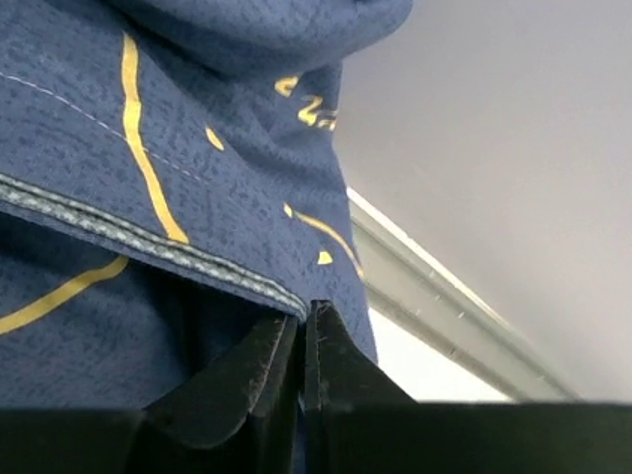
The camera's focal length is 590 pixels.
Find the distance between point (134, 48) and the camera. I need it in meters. 0.141 meters
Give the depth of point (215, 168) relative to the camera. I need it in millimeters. 140 millimeters
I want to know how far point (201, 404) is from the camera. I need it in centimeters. 8.0 centimeters
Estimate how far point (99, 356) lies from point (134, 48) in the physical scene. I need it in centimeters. 7.5 centimeters
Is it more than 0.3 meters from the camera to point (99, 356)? no
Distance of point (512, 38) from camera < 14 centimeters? no
